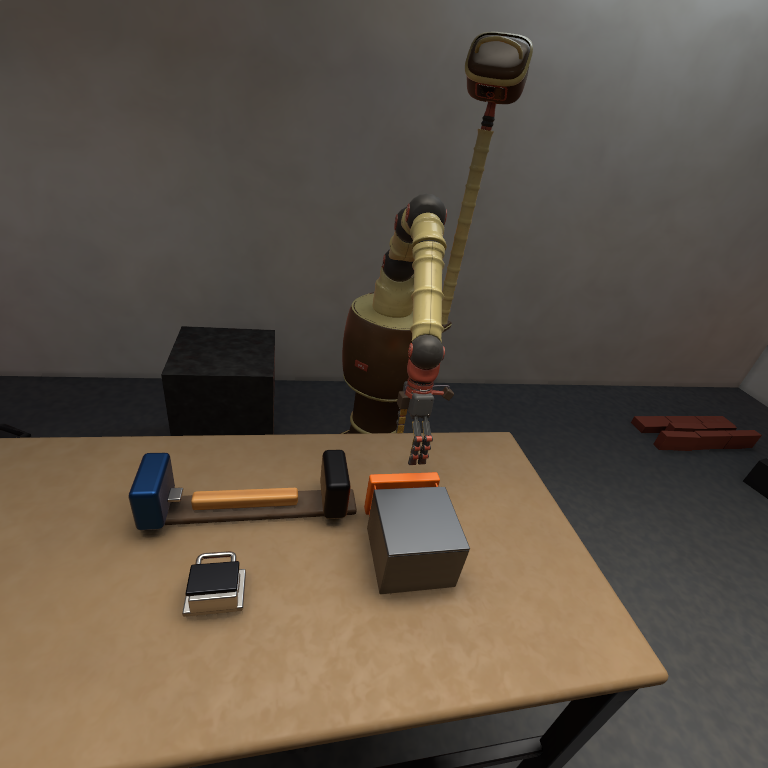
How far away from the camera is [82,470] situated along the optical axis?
3.731ft

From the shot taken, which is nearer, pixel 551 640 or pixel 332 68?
pixel 551 640

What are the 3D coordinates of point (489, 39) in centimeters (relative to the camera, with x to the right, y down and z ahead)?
(27.3, -89.1, 113.6)

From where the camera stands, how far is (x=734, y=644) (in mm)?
1836

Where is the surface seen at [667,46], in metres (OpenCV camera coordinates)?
(1.497, -1.782, 2.319)

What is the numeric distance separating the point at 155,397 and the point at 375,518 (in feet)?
7.06

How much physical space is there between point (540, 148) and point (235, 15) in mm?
1660

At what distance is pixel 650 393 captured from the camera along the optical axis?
3.60 m

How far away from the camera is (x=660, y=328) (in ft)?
11.10

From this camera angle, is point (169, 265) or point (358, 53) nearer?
point (358, 53)

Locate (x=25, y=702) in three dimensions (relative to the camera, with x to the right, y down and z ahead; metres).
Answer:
(-0.589, 0.523, 0.721)

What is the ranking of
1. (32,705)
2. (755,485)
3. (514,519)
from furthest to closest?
(755,485) → (514,519) → (32,705)

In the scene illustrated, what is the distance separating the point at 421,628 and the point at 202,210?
2273mm

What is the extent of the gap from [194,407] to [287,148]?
139.2 cm

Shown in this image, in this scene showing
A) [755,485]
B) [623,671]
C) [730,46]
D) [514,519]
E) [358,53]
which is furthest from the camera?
[755,485]

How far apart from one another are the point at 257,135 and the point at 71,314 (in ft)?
4.80

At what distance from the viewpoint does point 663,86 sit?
2425 millimetres

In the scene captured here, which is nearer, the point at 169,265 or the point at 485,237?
the point at 169,265

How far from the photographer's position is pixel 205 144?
217.8cm

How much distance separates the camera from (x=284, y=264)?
2.58m

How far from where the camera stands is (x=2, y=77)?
6.250ft

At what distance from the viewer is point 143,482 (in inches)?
37.68

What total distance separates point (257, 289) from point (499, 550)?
209.3 centimetres
